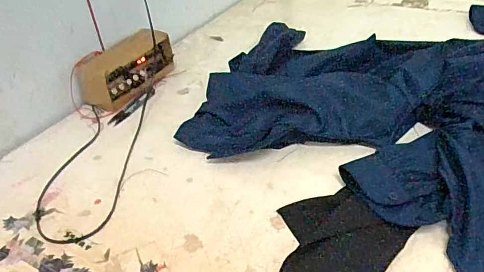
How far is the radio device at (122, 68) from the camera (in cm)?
73.6
